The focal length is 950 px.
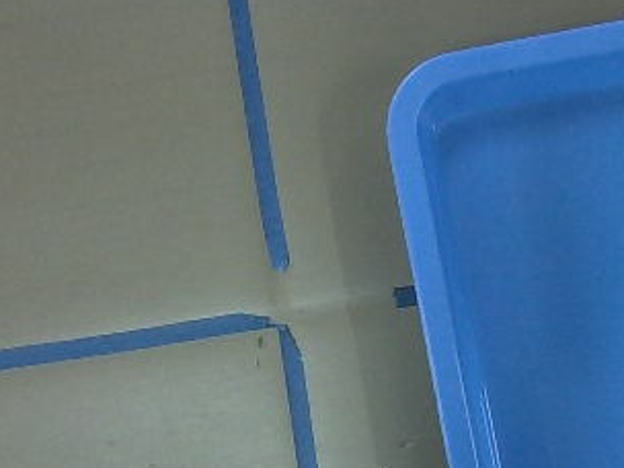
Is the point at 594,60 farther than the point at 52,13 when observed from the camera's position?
No

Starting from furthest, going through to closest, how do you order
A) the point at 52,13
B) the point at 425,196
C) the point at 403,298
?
the point at 52,13 → the point at 403,298 → the point at 425,196

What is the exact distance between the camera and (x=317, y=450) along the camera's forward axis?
482 mm

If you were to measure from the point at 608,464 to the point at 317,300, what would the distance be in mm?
170

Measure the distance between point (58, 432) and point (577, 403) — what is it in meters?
0.27

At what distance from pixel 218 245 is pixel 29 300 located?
100 mm

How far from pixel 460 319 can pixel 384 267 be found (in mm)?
47

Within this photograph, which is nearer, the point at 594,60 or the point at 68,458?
the point at 594,60

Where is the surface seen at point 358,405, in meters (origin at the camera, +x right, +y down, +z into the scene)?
(0.023, 0.087, 0.481)

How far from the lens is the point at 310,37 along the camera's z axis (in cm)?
49.9

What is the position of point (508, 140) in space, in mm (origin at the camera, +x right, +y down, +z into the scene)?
(100, -48, 479)

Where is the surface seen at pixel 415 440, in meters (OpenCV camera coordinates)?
(0.052, 0.105, 0.476)

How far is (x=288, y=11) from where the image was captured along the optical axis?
50.2 centimetres

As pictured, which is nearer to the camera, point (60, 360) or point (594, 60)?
point (594, 60)

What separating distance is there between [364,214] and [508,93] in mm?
95

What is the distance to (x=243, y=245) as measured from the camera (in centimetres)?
49.5

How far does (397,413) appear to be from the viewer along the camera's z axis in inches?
18.81

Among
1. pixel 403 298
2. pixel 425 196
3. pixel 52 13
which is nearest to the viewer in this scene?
pixel 425 196

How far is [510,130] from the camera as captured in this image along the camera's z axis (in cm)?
48.0

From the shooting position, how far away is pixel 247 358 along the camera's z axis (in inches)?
19.29

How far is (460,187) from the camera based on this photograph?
0.48 meters

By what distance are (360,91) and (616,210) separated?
0.476 feet

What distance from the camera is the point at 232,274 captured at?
494mm
